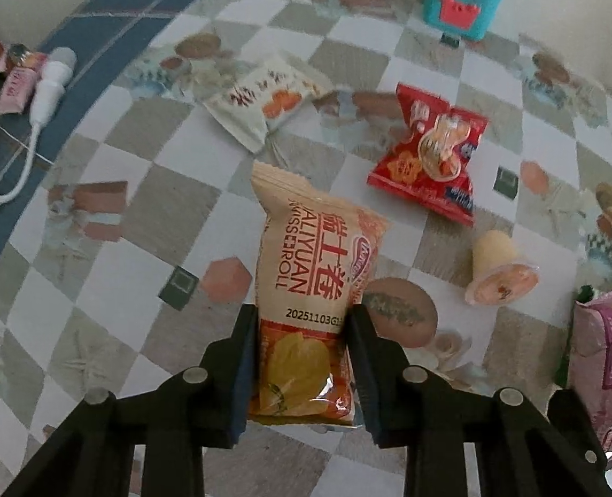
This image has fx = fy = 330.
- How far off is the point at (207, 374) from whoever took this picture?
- The point at (207, 374) sits about 3.0 inches away.
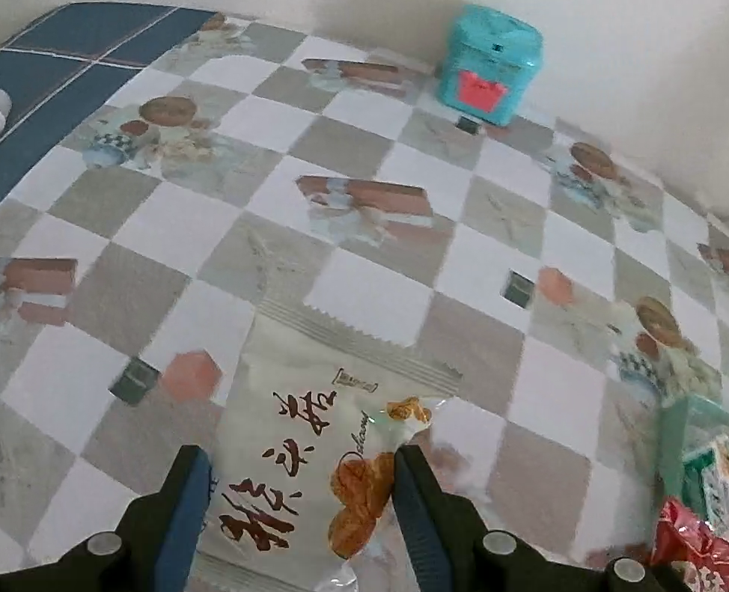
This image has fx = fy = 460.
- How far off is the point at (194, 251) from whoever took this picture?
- The point at (194, 251) sits about 10.5 inches away.
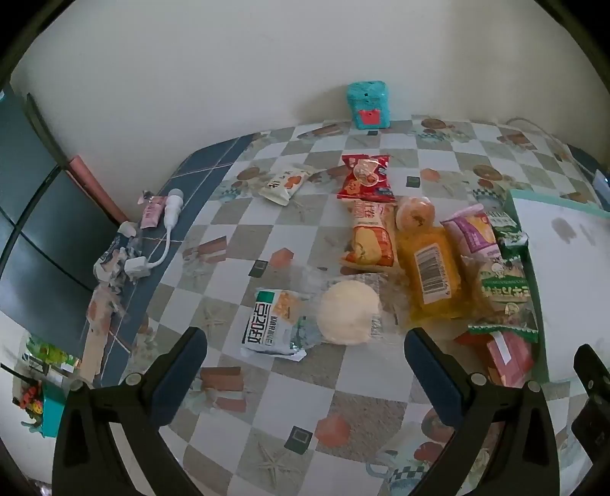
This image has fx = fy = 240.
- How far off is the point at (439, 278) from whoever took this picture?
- The point at (439, 278) sits about 6.5 inches away.
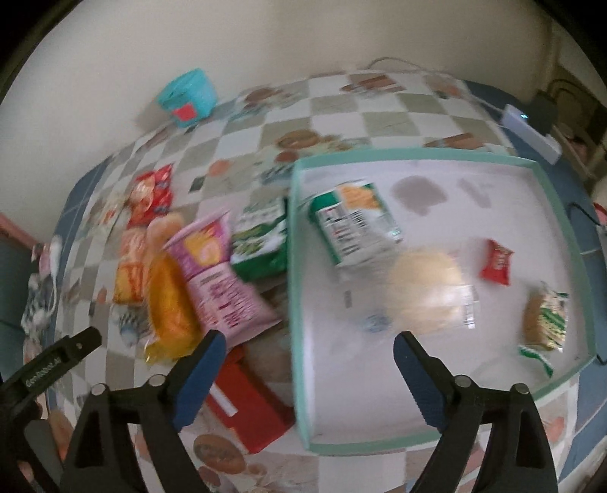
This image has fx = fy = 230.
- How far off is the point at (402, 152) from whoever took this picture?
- The point at (402, 152) sits about 7.2 inches away.
